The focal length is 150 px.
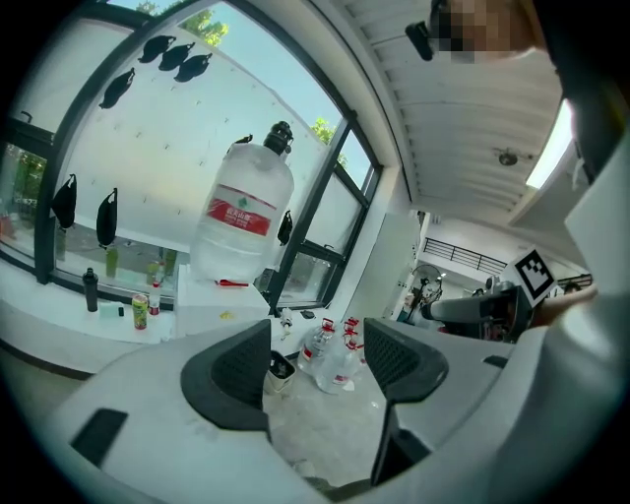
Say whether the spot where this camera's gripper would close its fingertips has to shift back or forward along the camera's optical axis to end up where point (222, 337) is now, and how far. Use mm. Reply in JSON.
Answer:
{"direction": "back", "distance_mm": 51}

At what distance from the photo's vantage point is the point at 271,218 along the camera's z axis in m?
0.451

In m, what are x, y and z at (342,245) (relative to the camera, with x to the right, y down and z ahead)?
(0.282, -0.056, 1.800)

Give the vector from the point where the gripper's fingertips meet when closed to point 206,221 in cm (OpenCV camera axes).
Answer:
(-32.6, -13.3, 24.7)

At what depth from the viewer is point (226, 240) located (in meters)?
0.374

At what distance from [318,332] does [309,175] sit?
1370mm

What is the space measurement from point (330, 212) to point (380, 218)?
73.5 centimetres

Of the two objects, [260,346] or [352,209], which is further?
[352,209]

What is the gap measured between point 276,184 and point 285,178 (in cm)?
5.0

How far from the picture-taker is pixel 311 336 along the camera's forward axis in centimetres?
121.5

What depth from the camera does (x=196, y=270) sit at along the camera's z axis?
0.360 metres

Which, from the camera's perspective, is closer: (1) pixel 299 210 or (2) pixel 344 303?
(1) pixel 299 210

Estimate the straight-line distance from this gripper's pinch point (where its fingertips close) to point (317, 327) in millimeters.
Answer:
1316

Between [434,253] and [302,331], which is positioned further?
[434,253]

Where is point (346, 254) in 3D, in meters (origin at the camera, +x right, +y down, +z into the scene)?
(0.346, 0.056, 1.885)

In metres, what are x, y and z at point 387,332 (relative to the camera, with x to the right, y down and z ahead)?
(0.036, 0.043, 0.068)

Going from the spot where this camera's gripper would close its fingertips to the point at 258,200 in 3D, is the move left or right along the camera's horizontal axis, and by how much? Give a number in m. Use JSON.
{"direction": "left", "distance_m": 0.180}

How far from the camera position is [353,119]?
4.108ft

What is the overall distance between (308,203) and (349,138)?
974 mm

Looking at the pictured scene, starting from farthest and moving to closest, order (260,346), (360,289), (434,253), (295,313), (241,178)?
(434,253) > (360,289) > (295,313) > (241,178) > (260,346)

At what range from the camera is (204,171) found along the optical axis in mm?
670

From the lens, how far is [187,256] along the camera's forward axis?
73.6 centimetres

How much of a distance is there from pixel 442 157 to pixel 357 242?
1727 millimetres

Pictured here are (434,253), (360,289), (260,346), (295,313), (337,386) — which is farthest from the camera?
(434,253)

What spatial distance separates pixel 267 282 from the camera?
124.0 centimetres

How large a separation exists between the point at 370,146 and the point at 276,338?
7.695 feet

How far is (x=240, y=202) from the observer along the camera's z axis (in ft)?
1.204
